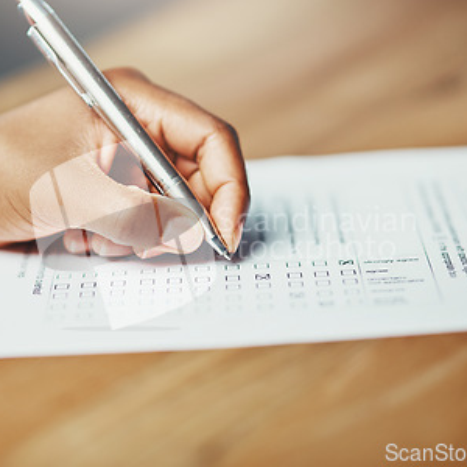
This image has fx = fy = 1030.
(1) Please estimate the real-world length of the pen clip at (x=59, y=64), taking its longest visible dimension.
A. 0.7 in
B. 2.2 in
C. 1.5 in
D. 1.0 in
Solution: C. 1.5 in
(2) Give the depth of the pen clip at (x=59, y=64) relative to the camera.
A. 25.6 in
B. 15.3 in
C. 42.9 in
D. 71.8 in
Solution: B. 15.3 in
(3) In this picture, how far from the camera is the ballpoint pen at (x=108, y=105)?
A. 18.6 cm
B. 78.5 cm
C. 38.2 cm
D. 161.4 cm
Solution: C. 38.2 cm
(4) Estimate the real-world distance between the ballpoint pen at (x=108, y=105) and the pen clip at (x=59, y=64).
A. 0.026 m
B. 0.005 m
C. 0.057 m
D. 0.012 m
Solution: A. 0.026 m
